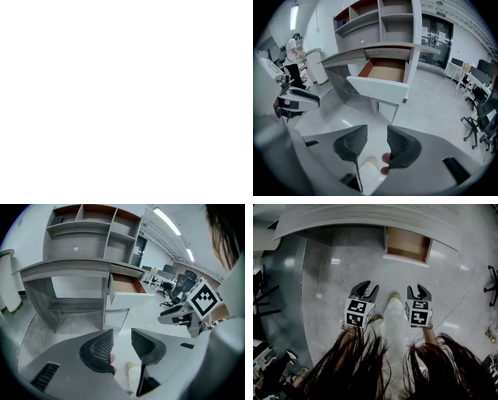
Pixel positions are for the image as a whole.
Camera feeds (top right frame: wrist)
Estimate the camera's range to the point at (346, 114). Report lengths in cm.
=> 75.5 centimeters.
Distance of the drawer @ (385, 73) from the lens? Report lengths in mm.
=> 264 millimeters.
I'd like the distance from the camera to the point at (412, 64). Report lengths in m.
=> 0.488 meters.
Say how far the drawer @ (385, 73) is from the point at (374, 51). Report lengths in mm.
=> 112 millimeters.
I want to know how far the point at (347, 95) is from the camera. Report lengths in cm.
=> 91.9 centimeters.
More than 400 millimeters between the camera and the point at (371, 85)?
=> No.
